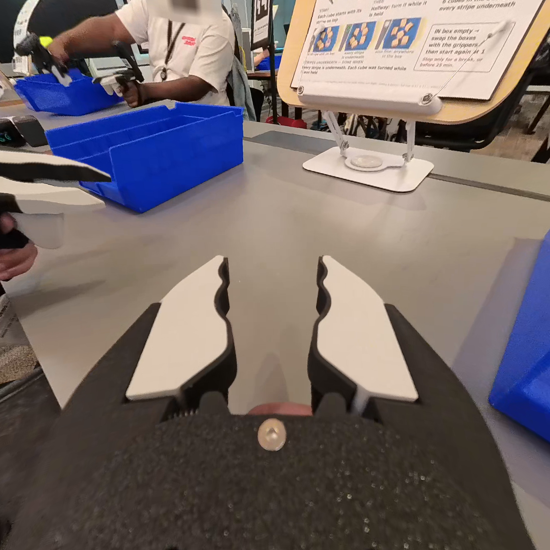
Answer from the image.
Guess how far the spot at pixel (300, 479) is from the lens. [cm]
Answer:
4.3 centimetres.
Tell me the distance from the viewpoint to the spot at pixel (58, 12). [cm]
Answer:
244.7 centimetres.
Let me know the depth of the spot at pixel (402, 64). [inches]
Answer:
12.0 inches.
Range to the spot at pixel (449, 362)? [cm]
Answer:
18.5 centimetres.
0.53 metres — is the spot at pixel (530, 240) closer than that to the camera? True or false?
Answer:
True.
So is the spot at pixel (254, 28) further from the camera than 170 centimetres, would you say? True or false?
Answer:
False.
